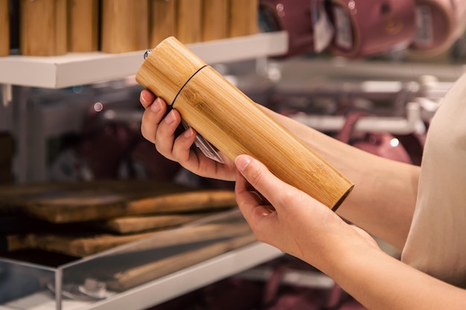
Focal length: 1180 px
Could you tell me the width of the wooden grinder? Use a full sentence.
The span of the wooden grinder from edge to edge is 5.1 cm.
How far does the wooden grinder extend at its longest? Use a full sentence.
The estimated length of the wooden grinder is 21.0 cm.
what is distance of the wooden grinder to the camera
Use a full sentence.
Along the camera's viewing axis, the wooden grinder is 101.6 cm out.
